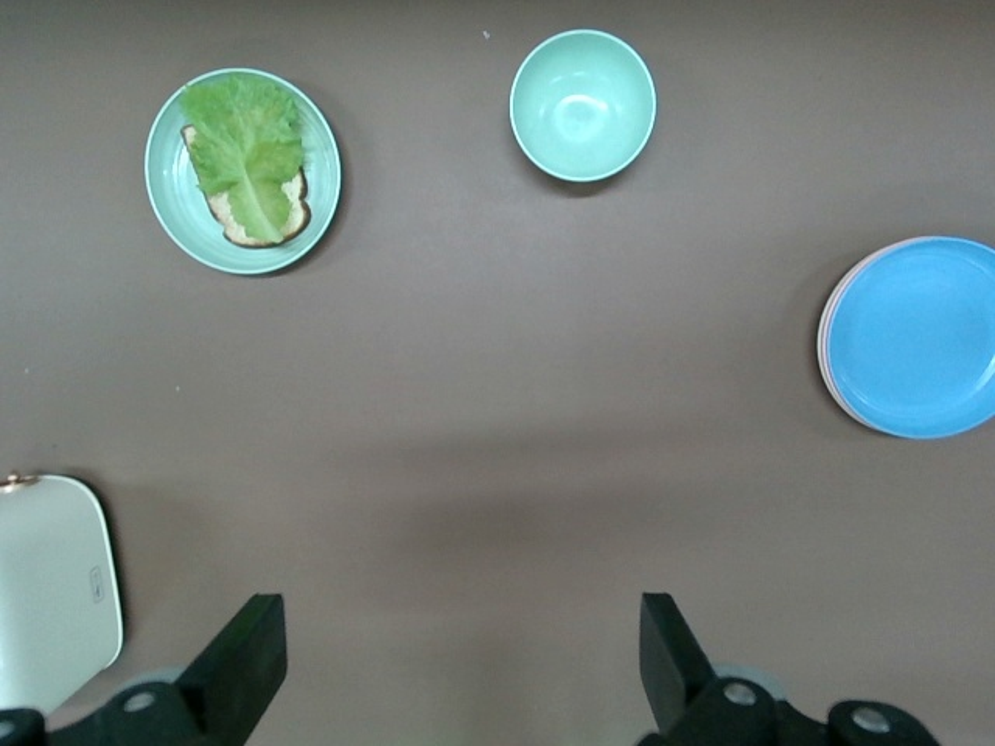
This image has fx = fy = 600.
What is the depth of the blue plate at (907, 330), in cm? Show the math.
Real size: about 19.7 cm
Edges: (907, 241), (907, 437)
Size in pixels = 437 - 241 = 196 px
Distance from the camera = focal length * real size / size in pixels = 600 * 19.7 / 196 = 60.3 cm
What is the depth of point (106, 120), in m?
0.615
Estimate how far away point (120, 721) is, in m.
0.098
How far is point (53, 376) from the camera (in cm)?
65.5
